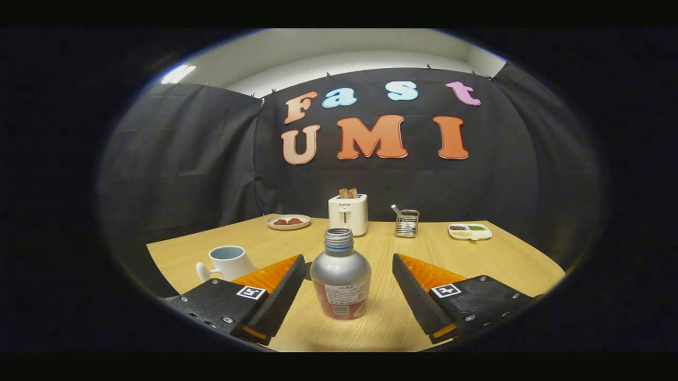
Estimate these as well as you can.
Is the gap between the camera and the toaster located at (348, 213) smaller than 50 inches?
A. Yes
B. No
A. Yes
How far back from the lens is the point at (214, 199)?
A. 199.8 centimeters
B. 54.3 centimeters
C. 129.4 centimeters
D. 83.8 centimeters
D. 83.8 centimeters
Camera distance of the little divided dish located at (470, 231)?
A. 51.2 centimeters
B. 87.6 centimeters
A. 51.2 centimeters
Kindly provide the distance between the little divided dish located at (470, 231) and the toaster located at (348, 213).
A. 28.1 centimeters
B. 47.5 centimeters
B. 47.5 centimeters
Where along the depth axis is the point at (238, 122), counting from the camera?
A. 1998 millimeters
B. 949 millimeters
B. 949 millimeters
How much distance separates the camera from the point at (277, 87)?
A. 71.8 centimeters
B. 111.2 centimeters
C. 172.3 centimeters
B. 111.2 centimeters
